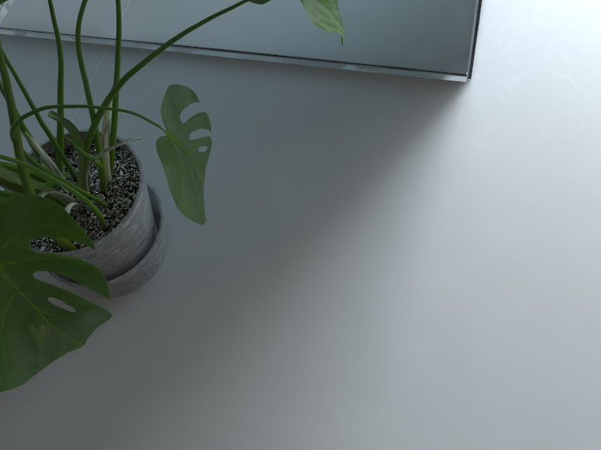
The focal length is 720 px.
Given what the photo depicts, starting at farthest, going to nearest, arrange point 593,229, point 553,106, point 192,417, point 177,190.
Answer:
point 553,106, point 593,229, point 192,417, point 177,190

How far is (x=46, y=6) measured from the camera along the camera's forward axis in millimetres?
1952

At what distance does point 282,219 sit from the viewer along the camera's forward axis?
67.1 inches

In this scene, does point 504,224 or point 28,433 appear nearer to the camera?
point 28,433

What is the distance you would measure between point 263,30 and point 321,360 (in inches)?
33.6

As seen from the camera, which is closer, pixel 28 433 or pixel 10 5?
pixel 28 433

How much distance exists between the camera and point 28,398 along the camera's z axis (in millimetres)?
1567

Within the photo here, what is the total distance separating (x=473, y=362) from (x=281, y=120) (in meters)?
0.76

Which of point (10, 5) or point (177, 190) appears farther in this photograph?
point (10, 5)

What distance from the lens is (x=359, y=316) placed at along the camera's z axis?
1.57 meters

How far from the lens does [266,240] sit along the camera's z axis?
1.68m

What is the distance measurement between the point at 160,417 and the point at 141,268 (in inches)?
12.5

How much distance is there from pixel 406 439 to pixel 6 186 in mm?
906

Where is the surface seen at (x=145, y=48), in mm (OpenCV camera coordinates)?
(-443, -504, 2014)

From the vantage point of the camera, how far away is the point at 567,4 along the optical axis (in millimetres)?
1908

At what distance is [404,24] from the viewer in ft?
5.58

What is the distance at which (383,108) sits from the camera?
182 cm

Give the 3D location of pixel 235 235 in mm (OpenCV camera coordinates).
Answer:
(-153, 25, 1697)

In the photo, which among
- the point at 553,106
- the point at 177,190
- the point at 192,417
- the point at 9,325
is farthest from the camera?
the point at 553,106

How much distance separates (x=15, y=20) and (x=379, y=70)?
3.53ft

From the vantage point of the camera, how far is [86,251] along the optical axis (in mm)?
1409

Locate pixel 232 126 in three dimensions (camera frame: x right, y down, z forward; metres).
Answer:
(-0.18, -0.26, 1.85)

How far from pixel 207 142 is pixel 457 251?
2.23 feet
